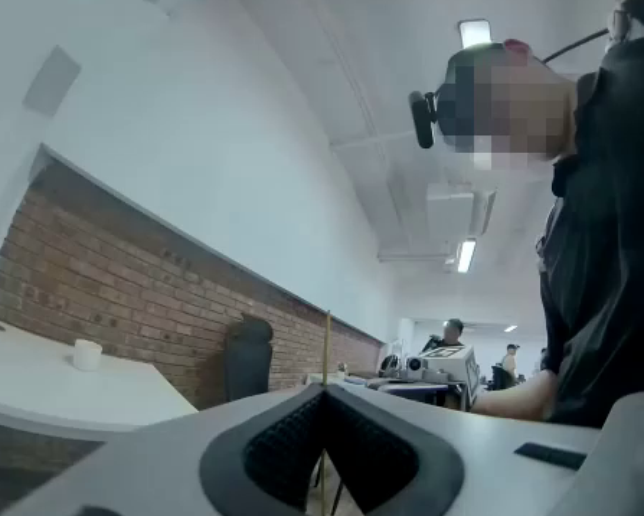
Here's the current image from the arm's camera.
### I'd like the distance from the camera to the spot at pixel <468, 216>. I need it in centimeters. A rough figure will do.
It's about 231 centimeters away.

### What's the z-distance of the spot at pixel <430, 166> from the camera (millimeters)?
It's 2315 millimeters away.

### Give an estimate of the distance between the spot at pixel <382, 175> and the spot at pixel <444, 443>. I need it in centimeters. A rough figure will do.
My estimate is 285 centimeters.

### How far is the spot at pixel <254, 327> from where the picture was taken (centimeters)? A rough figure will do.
Maybe 130 centimeters.

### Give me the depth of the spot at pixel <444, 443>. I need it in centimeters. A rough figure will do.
5 centimeters or so.

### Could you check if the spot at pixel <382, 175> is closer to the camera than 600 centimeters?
Yep.

